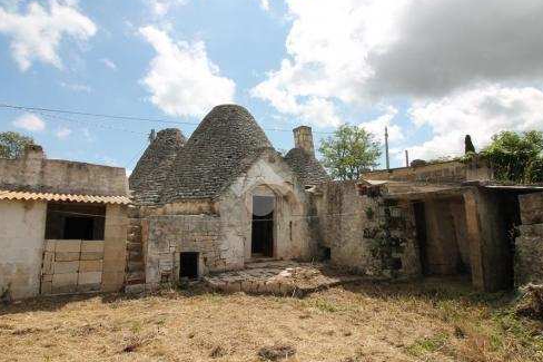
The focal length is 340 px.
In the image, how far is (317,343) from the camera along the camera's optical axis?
511cm

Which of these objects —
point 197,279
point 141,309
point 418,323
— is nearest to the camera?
point 418,323

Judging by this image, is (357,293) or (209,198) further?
(209,198)

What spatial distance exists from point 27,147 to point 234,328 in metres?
8.25

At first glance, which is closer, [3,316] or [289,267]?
[3,316]

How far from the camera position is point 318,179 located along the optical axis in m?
13.3

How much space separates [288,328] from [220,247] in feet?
14.4

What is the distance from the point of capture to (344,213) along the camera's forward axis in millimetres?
10390

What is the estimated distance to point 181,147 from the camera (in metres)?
14.6

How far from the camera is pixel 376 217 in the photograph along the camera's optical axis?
9.37 m

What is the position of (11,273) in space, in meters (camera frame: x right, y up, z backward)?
(-6.38, -2.27, -8.09)

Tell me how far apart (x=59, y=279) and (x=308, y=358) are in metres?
7.19

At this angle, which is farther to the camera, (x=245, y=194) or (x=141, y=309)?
(x=245, y=194)

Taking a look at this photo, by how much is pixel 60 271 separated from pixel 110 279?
48.5 inches

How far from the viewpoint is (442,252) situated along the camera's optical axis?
370 inches

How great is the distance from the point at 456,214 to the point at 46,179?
37.9 feet

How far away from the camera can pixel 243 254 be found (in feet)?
33.5

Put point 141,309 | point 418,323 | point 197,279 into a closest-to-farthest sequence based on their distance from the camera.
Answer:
point 418,323 < point 141,309 < point 197,279

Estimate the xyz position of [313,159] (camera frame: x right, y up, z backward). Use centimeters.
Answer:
(175, 88, -1446)

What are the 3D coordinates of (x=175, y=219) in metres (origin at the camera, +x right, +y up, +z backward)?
(-2.66, -1.08, -9.25)

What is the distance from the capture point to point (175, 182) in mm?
11522

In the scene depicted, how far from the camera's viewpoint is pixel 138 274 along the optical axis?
29.3ft

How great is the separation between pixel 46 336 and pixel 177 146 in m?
10.2
